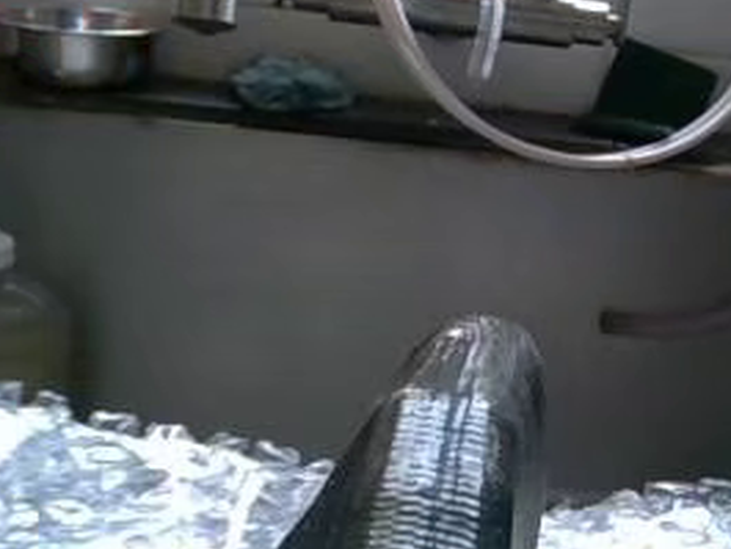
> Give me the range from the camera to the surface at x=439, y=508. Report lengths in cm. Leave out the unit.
6.6
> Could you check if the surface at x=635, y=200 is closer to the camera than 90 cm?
Yep
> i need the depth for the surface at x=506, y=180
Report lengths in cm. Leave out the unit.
61.2
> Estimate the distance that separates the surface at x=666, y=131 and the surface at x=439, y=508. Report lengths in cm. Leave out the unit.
57.0
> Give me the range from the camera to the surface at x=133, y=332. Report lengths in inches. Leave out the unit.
25.6
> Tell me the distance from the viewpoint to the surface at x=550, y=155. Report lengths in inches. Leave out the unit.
23.0
